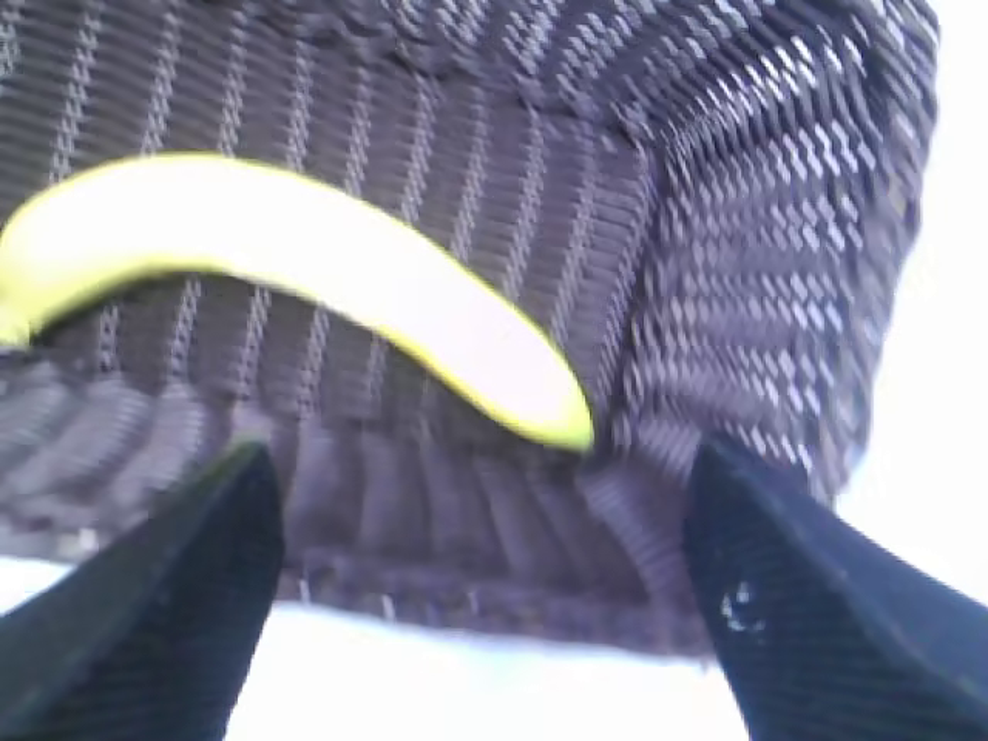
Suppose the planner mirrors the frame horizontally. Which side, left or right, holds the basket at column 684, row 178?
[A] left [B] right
A
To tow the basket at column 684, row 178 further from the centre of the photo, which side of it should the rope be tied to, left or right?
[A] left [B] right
B
